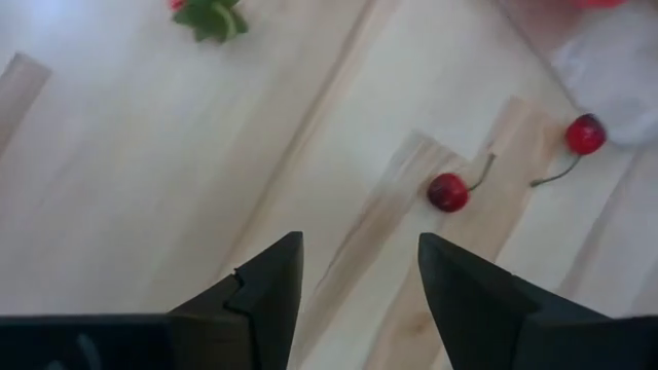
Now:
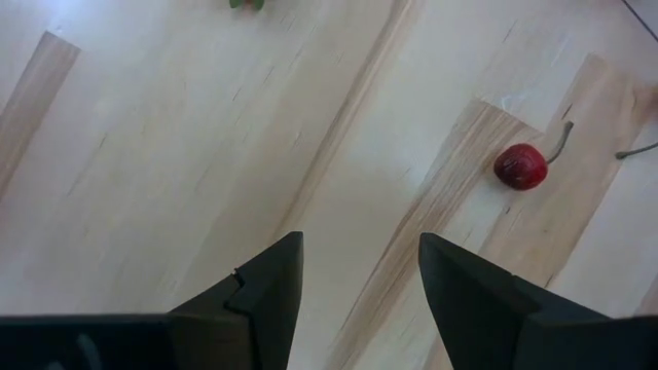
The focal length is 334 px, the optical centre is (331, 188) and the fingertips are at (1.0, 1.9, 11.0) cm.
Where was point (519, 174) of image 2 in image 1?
[446, 199]
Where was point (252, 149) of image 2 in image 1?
[219, 161]
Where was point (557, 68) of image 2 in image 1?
[483, 107]
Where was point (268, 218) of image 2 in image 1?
[235, 220]
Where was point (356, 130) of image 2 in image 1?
[310, 151]
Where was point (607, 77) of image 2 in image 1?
[524, 117]
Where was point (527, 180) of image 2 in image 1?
[454, 204]
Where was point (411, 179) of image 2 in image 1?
[358, 197]
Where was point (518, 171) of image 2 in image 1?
[445, 196]
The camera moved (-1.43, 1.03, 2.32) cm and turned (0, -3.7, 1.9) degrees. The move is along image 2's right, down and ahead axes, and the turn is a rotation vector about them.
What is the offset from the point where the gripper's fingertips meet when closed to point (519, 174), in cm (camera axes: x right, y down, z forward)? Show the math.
Match in image 1: (446, 199)
Lens distortion: small
Without the rotation = (446, 199) rotated by (0, 3.7, -1.9) degrees = (471, 195)
Shift in x = 471 - 519 = -48 px
Pixels from centre = 471 - 331 = 140 px
Depth = (focal length × move right - pixels from centre × move ahead) / shift = (334 × (-1.43) - 140 × 2.32) / (-48) = (-477.62 - 324.8) / (-48) = -802.42 / (-48) = 16.7 cm
Right of the camera = (x - centre x) × depth / focal length = (519 - 331) × 16.7 / 334 = 9.4 cm
Down from the camera = (y - centre y) × depth / focal length = (174 - 188) × 16.7 / 334 = -0.7 cm
Offset = (right, down, depth) - fingertips = (9.4, -0.7, 16.7) - (1.0, 1.9, 11.0) = (8.4, -2.6, 5.7) cm
Is that point where the fingertips would close? no
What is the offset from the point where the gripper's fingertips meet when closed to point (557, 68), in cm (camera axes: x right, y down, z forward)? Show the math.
Match in image 1: (483, 107)
Lens distortion: small
Without the rotation = (483, 107) rotated by (0, 3.7, -1.9) degrees = (507, 99)
Shift in x = 507 - 557 = -50 px
Pixels from centre = 507 - 331 = 176 px
Depth = (focal length × move right - pixels from centre × move ahead) / shift = (334 × (-1.43) - 176 × 2.32) / (-50) = (-477.62 - 408.32) / (-50) = -885.94 / (-50) = 17.7 cm
Right of the camera ≈ 12.1 cm
Down from the camera ≈ -6.5 cm
Offset = (right, down, depth) - fingertips = (12.1, -6.5, 17.7) - (1.0, 1.9, 11.0) = (11.1, -8.4, 6.7) cm
Is that point where the fingertips would close? no
